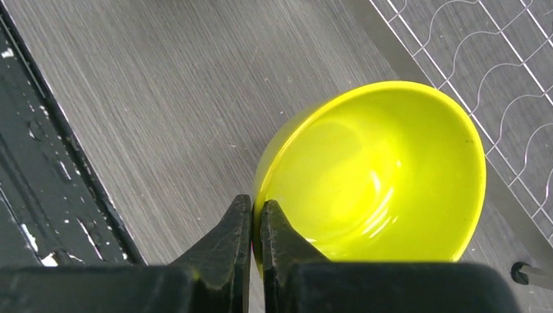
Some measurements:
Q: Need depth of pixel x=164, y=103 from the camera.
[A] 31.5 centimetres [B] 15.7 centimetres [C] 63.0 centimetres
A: A
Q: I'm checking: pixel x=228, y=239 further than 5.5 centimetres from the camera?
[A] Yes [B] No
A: A
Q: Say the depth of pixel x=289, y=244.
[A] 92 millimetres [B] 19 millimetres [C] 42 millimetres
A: A
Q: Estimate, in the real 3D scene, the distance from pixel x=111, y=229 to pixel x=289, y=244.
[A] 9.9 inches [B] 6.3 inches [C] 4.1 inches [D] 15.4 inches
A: A
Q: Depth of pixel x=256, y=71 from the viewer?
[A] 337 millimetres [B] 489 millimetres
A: A
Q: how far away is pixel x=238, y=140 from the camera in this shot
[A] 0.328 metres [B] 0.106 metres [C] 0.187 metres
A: A
